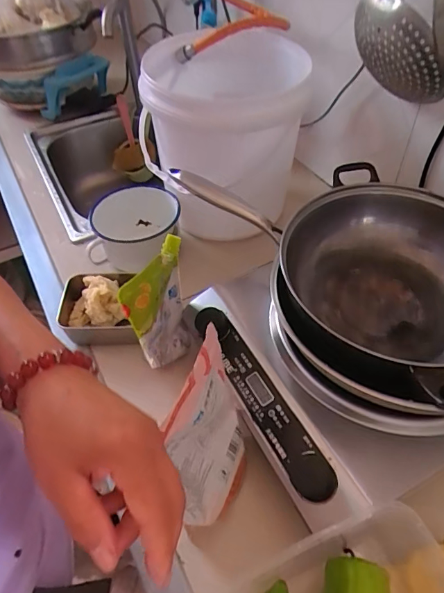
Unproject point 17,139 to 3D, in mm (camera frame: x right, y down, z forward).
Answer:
(-495, -381, 1030)

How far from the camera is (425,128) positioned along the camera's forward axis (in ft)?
2.07

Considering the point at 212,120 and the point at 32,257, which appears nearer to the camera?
the point at 212,120

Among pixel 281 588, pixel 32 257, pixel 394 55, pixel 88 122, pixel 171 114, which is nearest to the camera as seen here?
pixel 281 588

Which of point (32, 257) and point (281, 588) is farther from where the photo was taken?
point (32, 257)

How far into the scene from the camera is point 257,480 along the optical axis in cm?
51.2

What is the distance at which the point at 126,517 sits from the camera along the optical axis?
0.26 meters

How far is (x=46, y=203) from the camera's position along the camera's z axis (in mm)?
852

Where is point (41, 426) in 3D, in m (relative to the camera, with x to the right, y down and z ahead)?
(-0.103, 0.074, 0.243)

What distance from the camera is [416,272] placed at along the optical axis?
1.845 feet

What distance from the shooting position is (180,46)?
26.35 inches

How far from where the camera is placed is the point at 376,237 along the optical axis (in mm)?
581

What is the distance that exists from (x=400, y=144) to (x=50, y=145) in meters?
0.77

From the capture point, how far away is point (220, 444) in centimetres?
45.0

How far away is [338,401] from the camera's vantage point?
0.47 m

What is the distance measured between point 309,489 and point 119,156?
2.972 ft

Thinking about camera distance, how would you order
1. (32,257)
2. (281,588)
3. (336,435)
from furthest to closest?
(32,257) > (336,435) > (281,588)

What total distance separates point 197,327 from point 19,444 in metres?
0.28

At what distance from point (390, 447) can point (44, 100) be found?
1.00 metres

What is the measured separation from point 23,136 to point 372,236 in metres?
0.85

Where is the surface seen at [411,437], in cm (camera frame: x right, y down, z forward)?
(19.7, 14.6, 44.2)

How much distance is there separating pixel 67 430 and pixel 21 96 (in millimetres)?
1016

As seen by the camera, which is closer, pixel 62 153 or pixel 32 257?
pixel 32 257
